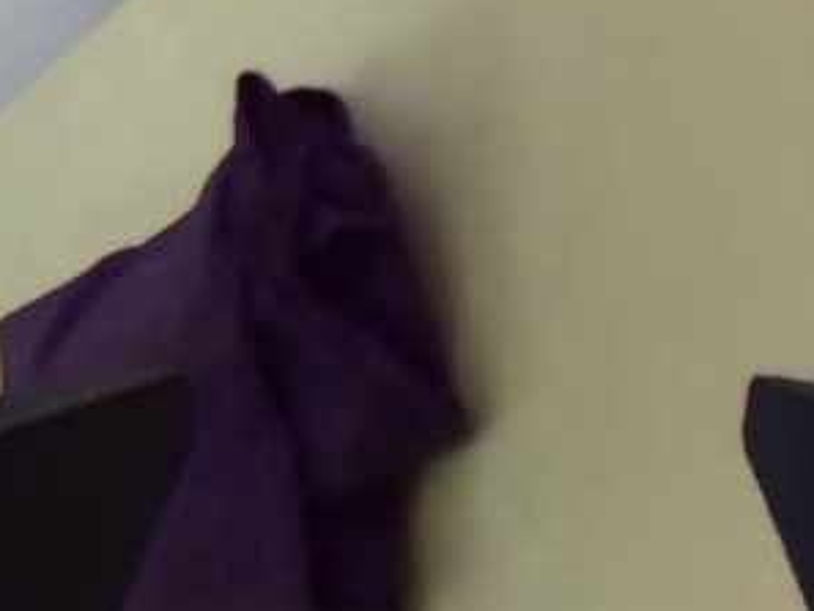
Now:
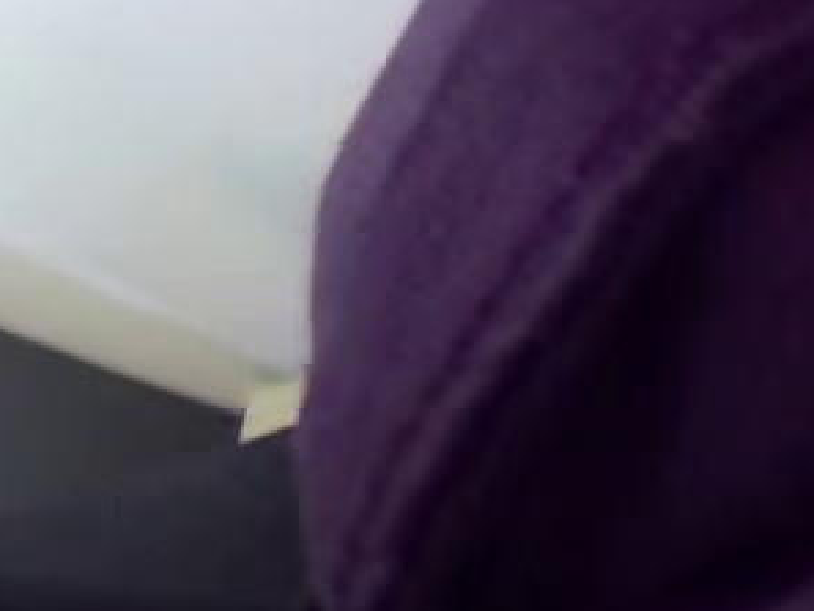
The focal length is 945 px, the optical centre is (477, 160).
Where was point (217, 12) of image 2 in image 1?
out of view
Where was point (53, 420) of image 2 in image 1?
out of view
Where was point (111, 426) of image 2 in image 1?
out of view
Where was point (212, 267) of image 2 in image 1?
out of view
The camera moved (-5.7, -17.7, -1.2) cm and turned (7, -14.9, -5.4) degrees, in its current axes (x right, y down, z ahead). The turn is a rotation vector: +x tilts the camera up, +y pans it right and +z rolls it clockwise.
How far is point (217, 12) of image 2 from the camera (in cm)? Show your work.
Same point in image 1: out of view, so can't triangulate
Estimated depth ≈ 59.6 cm
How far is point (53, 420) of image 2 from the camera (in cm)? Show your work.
Same point in image 1: out of view, so can't triangulate
Estimated depth ≈ 158.7 cm
